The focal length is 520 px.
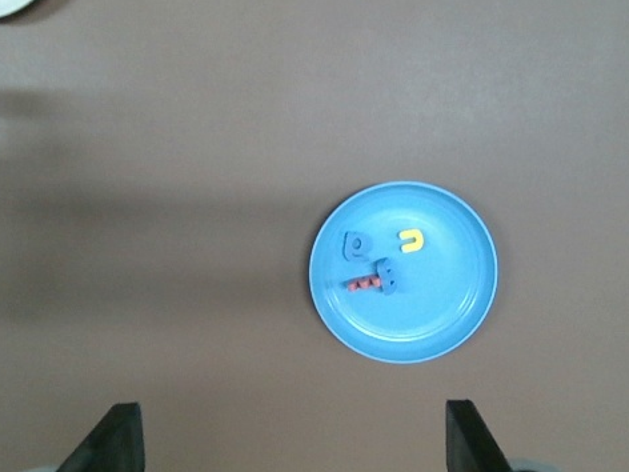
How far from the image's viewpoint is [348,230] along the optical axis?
0.557 meters

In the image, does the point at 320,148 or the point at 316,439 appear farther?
the point at 316,439

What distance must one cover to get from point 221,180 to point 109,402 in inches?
11.77

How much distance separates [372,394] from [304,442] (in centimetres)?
10.1

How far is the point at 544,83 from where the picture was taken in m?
0.520

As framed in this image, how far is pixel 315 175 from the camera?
555 mm

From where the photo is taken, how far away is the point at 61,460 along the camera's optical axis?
2.093 ft

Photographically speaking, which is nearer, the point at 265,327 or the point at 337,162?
the point at 337,162

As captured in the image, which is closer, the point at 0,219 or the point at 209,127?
the point at 209,127

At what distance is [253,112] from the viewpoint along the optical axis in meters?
0.547

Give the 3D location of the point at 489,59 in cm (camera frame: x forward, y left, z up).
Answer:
(52.0, -18.1, 18.2)

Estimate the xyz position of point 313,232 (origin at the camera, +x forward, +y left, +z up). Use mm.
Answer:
(566, 1, 4)

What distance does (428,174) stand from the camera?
0.546 meters

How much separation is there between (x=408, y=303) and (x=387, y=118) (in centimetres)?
20.2

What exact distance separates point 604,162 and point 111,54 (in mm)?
535

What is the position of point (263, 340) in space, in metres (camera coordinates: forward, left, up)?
(0.593, 0.058, -0.119)

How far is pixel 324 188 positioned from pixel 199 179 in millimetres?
137

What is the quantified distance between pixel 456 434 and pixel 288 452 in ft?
1.725

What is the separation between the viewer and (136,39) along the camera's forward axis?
1.778 feet

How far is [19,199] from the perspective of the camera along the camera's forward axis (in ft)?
1.912

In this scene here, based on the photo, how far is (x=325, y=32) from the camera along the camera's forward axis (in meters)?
0.527
